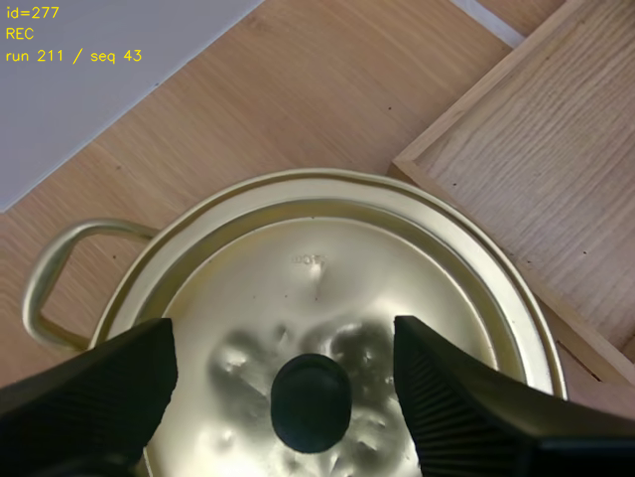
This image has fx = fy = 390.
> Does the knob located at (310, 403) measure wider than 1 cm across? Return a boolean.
True
